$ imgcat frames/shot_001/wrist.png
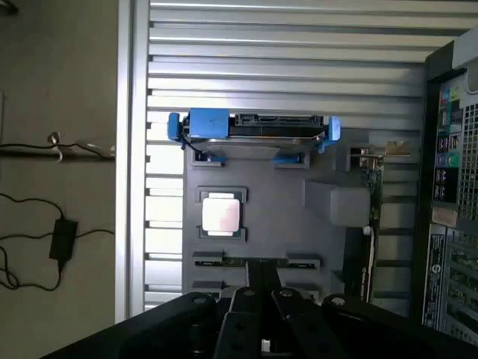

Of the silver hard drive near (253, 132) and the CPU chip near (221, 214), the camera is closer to the silver hard drive.
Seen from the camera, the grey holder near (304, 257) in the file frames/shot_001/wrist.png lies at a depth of 34.1 centimeters.
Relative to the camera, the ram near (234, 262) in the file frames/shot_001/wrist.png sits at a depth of 35.6 centimeters.
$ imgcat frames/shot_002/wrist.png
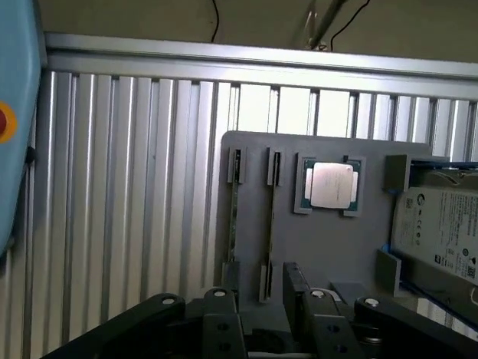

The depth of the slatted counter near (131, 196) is 30.4 centimeters.
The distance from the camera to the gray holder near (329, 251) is 29.8 centimeters.
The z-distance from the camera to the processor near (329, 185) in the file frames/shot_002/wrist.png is 28.2 centimeters.
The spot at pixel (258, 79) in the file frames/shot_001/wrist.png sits 36.3 centimeters from the camera.
